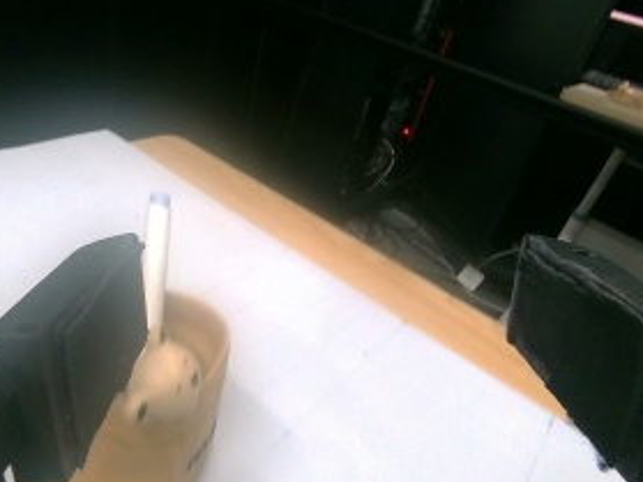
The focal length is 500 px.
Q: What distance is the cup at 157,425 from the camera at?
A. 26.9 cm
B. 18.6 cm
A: B. 18.6 cm
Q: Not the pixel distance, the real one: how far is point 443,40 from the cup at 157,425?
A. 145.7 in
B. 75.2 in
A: B. 75.2 in
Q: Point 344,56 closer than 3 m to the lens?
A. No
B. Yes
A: B. Yes
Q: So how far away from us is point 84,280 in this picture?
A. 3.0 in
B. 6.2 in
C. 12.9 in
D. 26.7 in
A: A. 3.0 in
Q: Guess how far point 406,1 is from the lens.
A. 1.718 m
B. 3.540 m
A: A. 1.718 m
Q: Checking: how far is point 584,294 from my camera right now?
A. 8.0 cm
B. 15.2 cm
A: A. 8.0 cm
